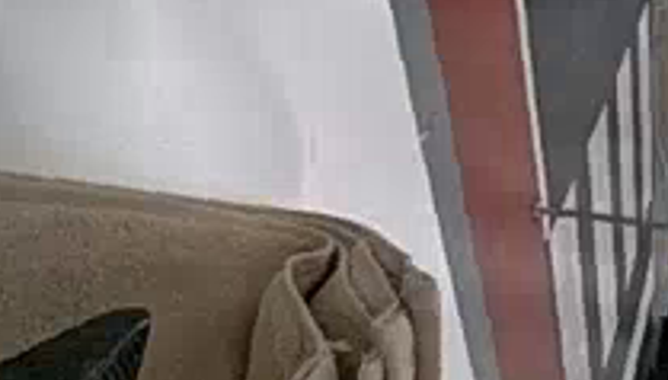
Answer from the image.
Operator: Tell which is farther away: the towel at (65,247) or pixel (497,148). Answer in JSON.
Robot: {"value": "pixel (497,148)"}
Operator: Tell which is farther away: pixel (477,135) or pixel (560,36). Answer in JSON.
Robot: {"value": "pixel (560,36)"}
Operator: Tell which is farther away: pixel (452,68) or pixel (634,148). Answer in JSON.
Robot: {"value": "pixel (634,148)"}
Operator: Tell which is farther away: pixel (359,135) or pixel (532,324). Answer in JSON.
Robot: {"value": "pixel (532,324)"}
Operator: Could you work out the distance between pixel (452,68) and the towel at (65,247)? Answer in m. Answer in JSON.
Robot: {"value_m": 2.39}
